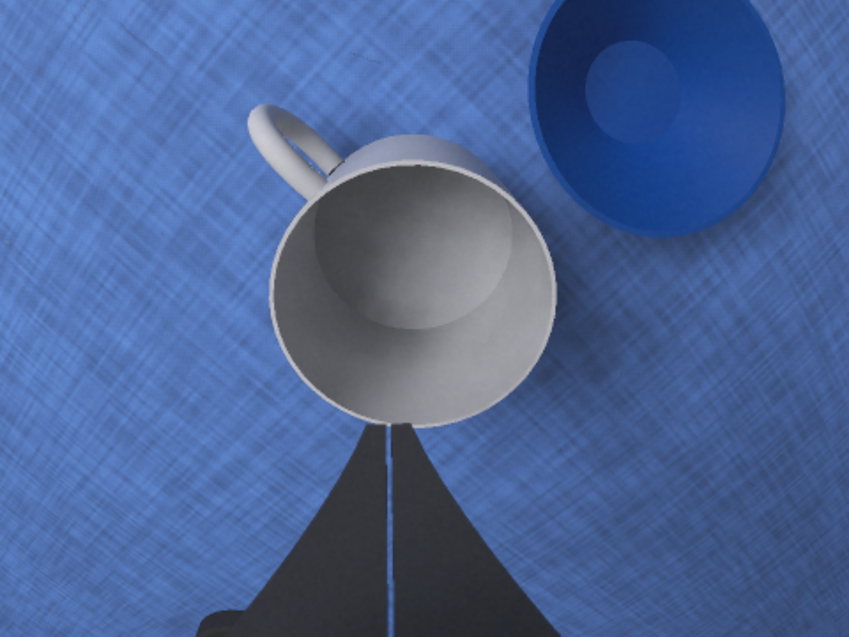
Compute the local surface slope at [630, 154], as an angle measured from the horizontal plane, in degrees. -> 50
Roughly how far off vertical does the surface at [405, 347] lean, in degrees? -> 0
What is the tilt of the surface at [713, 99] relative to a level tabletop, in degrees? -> 50
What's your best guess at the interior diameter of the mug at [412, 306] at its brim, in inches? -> 4
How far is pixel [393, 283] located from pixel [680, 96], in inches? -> 7
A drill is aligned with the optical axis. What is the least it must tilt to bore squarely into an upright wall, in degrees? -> 67
